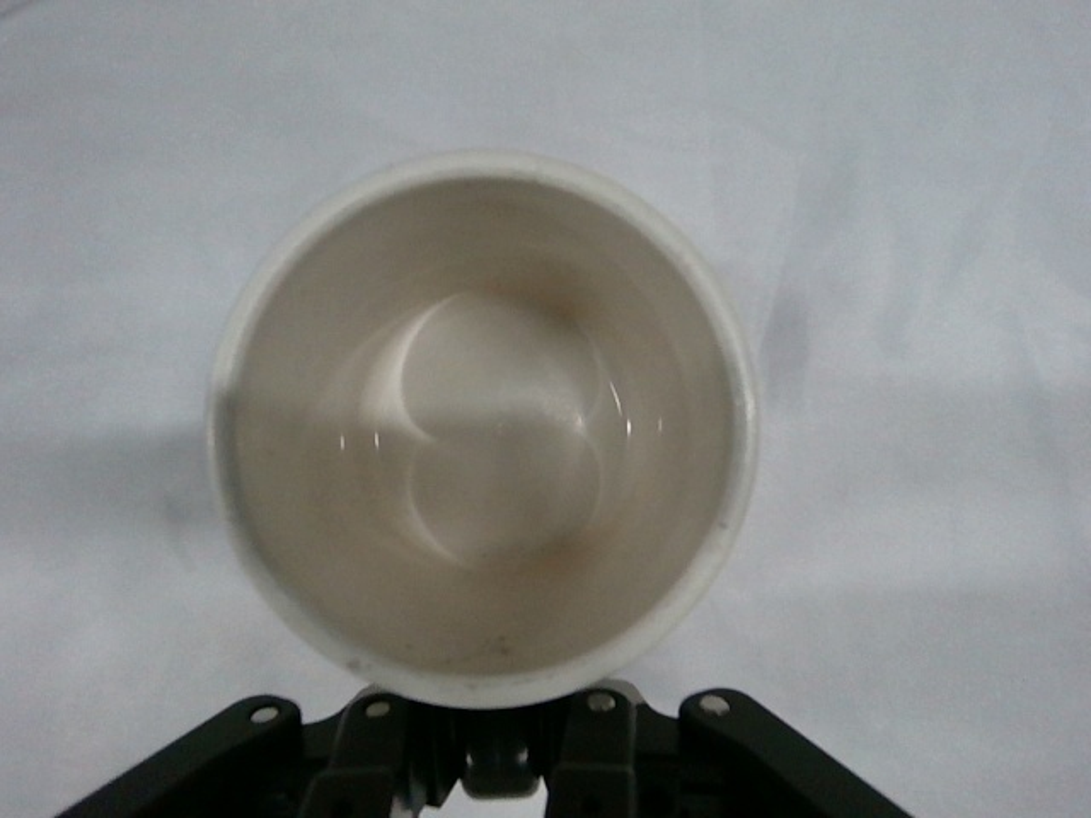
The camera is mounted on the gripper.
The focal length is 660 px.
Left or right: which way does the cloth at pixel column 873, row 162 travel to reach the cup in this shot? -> Left
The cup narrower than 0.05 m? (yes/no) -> No
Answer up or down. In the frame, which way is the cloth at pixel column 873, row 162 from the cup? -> Up
